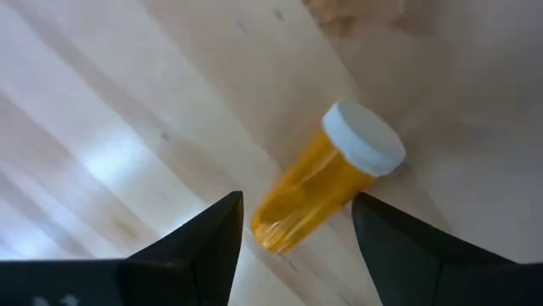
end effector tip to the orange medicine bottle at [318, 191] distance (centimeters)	1
